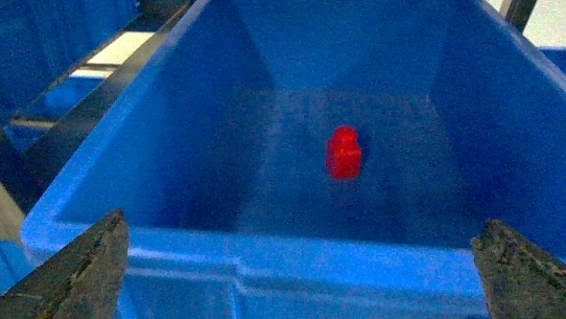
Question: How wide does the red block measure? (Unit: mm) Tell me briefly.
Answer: 39 millimeters, roughly.

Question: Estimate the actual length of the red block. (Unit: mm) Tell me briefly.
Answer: Estimated 64 millimeters.

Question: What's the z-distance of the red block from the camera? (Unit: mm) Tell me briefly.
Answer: Depth: 472 millimeters.

